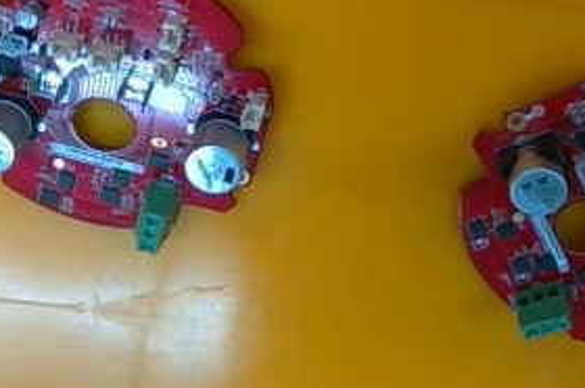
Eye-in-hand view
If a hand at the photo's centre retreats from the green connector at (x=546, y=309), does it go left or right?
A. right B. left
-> B. left
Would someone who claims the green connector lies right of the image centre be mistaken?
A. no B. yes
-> A. no
